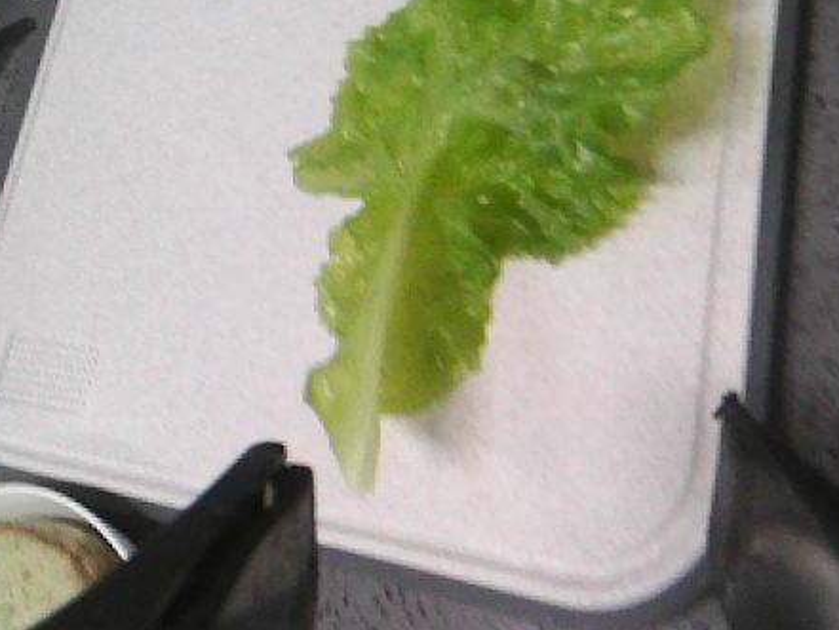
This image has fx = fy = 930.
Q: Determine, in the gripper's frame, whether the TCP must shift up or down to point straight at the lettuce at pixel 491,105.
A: up
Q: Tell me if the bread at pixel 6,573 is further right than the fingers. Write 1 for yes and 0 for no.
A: 0
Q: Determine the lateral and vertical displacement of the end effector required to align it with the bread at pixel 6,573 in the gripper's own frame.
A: 0.145 metres to the left, 0.116 metres down
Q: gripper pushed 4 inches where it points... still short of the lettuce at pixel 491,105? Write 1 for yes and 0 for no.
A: 1
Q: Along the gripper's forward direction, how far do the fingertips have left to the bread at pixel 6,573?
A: 0.127 metres
